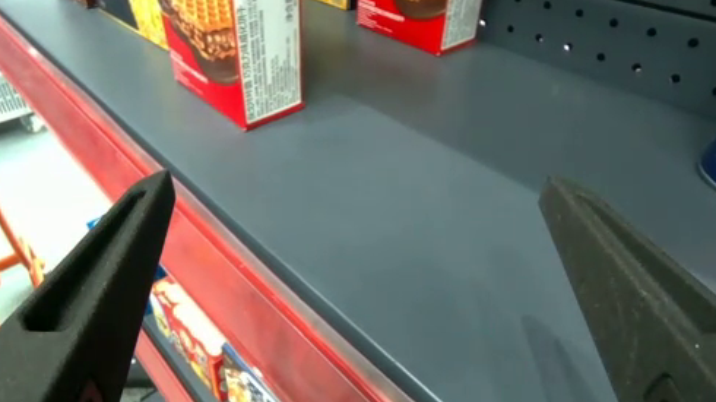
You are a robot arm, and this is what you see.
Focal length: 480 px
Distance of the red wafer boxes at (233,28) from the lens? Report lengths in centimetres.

25.3 centimetres

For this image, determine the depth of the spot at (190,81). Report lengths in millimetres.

317 millimetres

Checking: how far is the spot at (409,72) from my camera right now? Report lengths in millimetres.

373 millimetres

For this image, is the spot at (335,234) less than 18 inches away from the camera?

yes

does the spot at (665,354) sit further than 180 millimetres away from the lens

no

